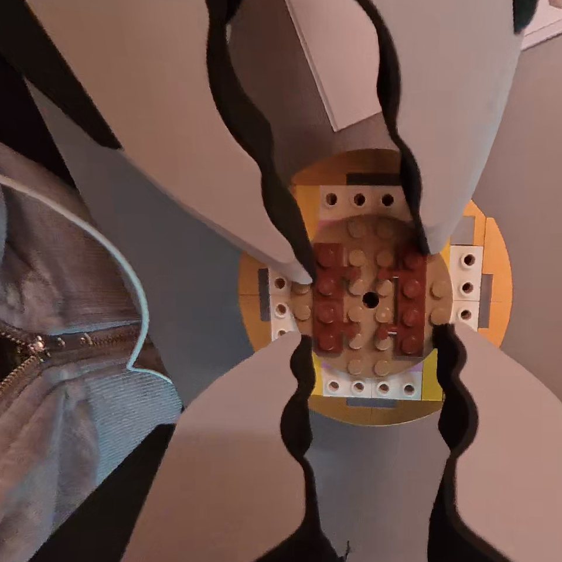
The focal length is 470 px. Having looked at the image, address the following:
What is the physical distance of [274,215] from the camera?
0.377ft

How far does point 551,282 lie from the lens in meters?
0.183

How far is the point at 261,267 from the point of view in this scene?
0.505 ft

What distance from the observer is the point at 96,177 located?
0.233 meters

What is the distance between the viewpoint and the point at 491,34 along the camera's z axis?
85 mm

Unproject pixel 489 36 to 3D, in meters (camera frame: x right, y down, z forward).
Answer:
(0.037, -0.041, 0.085)

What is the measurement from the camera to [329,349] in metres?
0.141

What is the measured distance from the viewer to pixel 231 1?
10.3 centimetres

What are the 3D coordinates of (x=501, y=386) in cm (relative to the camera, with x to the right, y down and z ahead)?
(4.8, 2.3, 9.1)

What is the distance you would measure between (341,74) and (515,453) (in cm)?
16.8

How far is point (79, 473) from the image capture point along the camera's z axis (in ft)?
0.701

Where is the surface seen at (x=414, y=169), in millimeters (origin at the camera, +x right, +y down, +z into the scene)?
(30, -23, 106)

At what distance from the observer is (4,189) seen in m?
0.238
